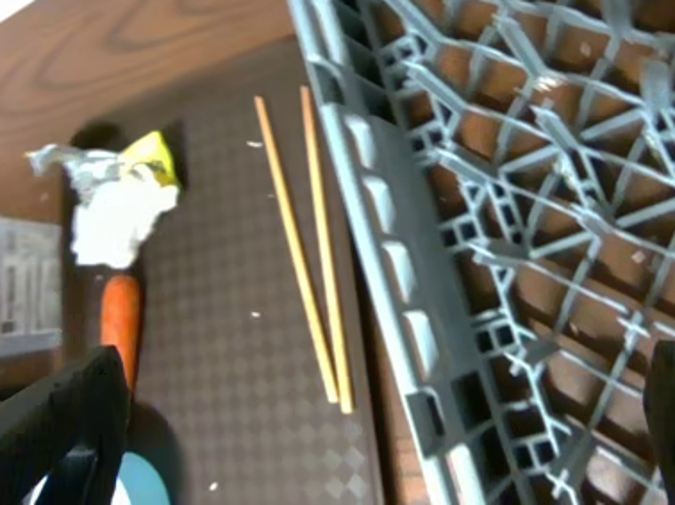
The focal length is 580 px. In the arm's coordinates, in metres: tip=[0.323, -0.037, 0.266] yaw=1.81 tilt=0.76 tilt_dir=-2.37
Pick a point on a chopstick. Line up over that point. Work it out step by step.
Chopstick: at (347, 379)
Where the gripper would land: (597, 327)
Offset right in the image: about -0.163 m
Offset up in the image: about -0.037 m
Image right, in the arm's axes = (cos(yaw), sin(yaw)) = (cos(1.81), sin(1.81)) = (-0.237, 0.972)
Image up, in the arm's axes = (-sin(yaw), cos(yaw)) = (-0.972, -0.237)
Move = offset right * image right + offset up * image up = -0.163 * (-0.237, 0.972) + (-0.037) * (-0.972, -0.237) = (0.075, -0.150) m
New position = tip + move = (0.323, -0.037) + (0.075, -0.150) = (0.398, -0.187) m
Distance to move = sqrt(0.075^2 + (-0.150)^2) = 0.168 m
Lined up already (within 0.02 m)? 0.168 >= 0.02, so no
